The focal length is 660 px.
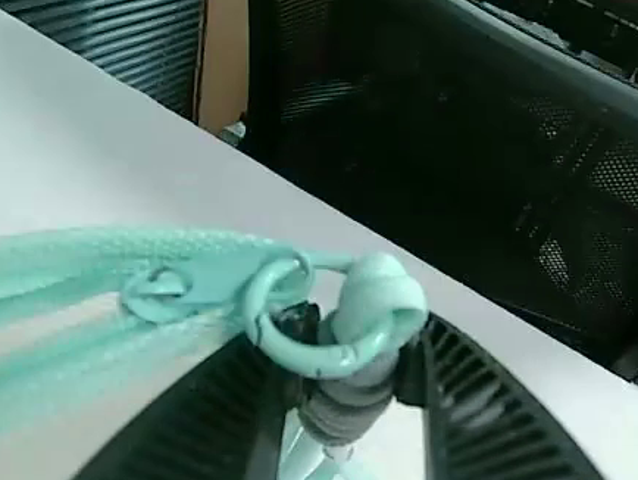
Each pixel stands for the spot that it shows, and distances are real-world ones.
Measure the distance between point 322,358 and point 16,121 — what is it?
488mm

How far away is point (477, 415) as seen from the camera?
0.099 metres

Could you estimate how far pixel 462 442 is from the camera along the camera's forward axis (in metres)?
0.094

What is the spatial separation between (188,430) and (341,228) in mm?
460

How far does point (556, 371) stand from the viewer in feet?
1.673

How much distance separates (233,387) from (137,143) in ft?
1.576

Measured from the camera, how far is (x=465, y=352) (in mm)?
115

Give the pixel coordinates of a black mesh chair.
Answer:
[554, 156]

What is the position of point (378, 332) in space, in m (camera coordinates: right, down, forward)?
(0.011, 0.017, 0.119)

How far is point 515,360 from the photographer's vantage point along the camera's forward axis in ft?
1.650

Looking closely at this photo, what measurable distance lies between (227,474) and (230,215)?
43.9 cm

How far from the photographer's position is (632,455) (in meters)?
0.469

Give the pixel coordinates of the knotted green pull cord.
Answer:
[369, 302]

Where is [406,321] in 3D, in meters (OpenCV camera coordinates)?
(0.016, 0.015, 0.121)

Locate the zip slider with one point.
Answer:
(165,289)

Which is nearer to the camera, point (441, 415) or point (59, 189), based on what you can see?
point (441, 415)

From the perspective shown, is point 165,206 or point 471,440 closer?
point 471,440

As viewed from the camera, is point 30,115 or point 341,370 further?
point 30,115

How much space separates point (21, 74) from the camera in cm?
57.7

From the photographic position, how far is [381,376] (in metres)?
0.125
